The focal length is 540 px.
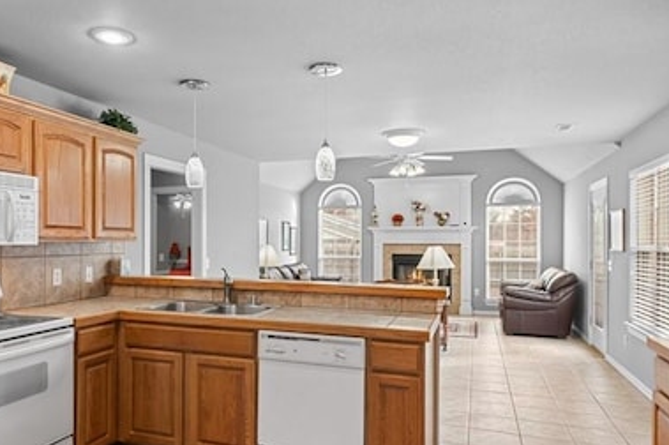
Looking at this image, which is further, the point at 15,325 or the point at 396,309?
the point at 396,309

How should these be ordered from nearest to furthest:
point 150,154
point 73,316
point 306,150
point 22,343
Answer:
point 22,343 < point 73,316 < point 150,154 < point 306,150

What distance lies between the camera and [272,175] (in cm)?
984

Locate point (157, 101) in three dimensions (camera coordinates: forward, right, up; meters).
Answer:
(4.01, -1.34, 0.91)

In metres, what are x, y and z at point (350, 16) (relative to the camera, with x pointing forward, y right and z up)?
(2.62, 0.06, 0.96)

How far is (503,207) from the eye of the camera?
10.3m

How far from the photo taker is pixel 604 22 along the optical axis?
2.81 m

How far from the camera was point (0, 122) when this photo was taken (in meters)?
2.77

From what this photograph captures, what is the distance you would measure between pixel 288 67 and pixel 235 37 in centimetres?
56

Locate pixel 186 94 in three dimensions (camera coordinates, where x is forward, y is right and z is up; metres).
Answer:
(3.84, -1.08, 0.91)

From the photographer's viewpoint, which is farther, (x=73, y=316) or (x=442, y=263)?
(x=442, y=263)

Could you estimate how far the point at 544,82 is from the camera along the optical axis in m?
3.77

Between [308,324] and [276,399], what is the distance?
1.51 feet

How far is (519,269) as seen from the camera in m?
10.2

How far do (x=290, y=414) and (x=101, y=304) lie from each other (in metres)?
1.54

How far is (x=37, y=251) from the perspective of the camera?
10.9 ft

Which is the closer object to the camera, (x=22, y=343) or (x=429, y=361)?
(x=22, y=343)

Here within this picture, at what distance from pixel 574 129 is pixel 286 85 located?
2940 millimetres

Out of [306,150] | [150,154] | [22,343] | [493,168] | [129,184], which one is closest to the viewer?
[22,343]

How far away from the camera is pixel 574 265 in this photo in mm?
8713

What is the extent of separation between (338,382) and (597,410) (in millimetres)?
2684

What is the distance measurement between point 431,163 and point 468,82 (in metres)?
6.85

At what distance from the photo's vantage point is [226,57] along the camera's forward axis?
3128 mm
